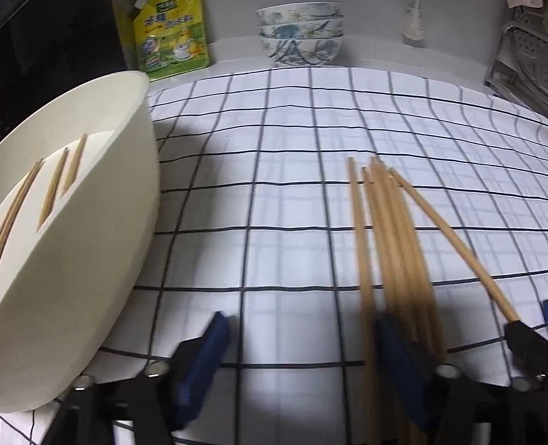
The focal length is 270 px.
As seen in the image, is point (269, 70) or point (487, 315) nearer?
point (487, 315)

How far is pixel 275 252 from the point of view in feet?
0.485

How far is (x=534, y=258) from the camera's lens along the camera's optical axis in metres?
0.127

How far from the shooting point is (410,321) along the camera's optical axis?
113 millimetres

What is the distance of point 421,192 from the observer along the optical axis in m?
0.172

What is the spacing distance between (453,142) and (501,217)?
100mm

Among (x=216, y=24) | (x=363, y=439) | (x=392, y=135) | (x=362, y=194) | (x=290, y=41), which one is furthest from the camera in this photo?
(x=216, y=24)

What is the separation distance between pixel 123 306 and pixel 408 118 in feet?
0.967

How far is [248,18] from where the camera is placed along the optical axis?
36.3cm

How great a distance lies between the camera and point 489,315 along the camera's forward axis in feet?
0.359

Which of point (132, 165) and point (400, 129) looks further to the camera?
point (400, 129)

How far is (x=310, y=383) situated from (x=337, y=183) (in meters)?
0.128

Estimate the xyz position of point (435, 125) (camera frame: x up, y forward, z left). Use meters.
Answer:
(0.109, 0.238, -0.168)

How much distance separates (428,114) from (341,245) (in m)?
0.218

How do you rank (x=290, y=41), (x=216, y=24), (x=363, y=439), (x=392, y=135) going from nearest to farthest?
(x=363, y=439) < (x=392, y=135) < (x=290, y=41) < (x=216, y=24)

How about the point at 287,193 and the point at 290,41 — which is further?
the point at 290,41

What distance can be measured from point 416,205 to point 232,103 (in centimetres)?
21.1

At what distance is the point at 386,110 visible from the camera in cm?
25.3

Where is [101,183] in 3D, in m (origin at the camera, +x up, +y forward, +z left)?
(0.016, 0.088, 0.066)

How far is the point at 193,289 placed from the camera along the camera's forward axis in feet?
0.443

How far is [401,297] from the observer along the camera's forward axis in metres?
0.122

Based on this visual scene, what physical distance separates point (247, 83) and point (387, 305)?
280 mm

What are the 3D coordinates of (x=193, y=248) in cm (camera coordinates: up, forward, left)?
(-1.5, 15.4, 4.8)
